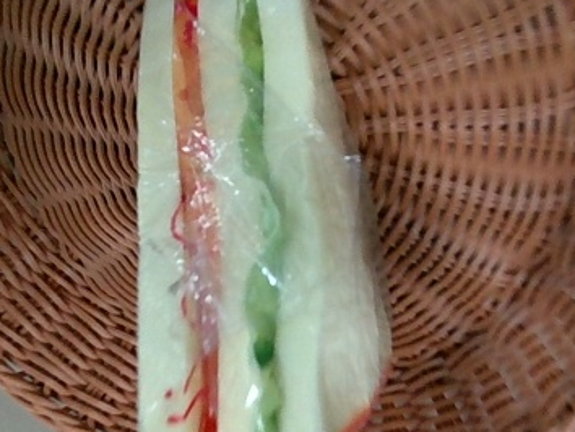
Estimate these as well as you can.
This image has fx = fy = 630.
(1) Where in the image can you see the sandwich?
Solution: (247, 231)
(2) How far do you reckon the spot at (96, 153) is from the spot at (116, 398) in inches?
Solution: 4.0
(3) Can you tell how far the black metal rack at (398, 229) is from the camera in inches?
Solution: no black metal rack in this image
